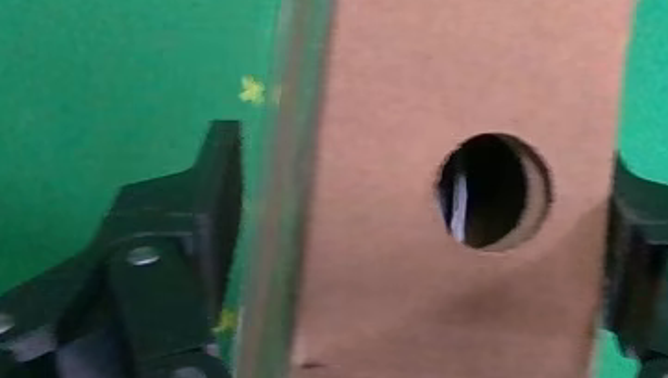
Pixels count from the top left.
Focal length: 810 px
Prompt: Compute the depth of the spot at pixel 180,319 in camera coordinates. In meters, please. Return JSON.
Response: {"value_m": 0.102}

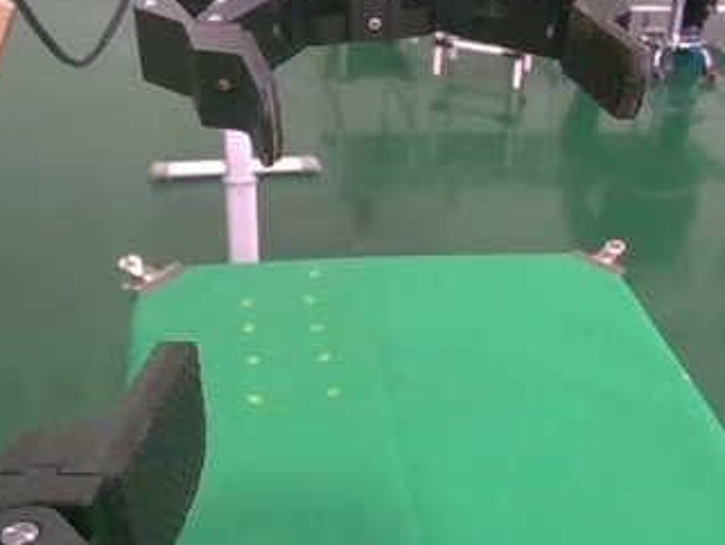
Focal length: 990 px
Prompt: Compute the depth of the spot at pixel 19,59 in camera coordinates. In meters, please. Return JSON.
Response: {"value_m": 3.640}

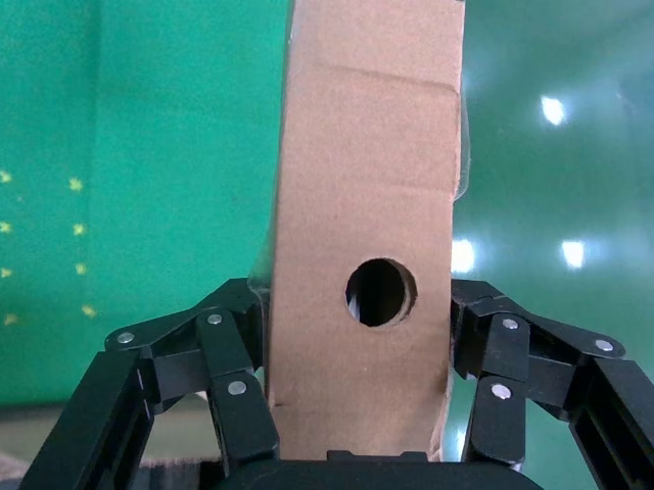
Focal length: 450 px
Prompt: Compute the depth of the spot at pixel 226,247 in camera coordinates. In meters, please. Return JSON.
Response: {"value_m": 0.583}

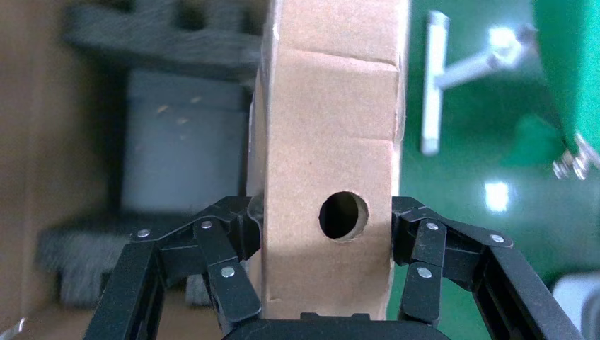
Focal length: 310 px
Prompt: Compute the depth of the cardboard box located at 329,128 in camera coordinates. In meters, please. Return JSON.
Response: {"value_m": 0.116}

